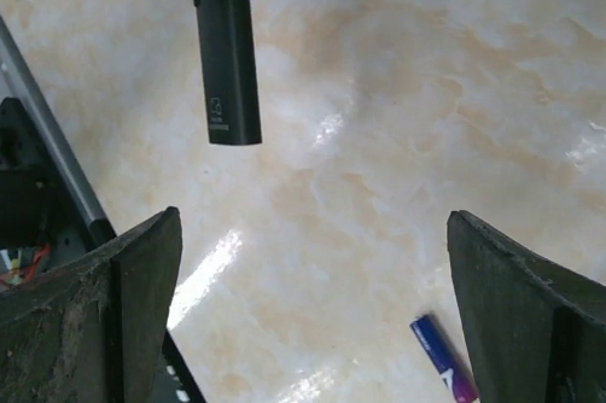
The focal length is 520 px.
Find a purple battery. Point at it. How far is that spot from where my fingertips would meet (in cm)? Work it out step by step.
Where the fingertips would meet: at (313, 222), depth ≈ 14.9 cm
Purple battery: at (424, 328), depth ≈ 24.9 cm
Forward = object depth − fingertip depth = 24.9 − 14.9 = 10.0 cm
Right of the fingertips ≈ 5.0 cm
Down from the fingertips ≈ 6.5 cm
Straight-line distance = √(forward² + right² + down²) = √(10.0² + 5.0² + 6.5²) = 12.9 cm
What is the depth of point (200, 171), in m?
0.338
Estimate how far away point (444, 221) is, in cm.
25.1
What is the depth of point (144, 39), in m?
0.368
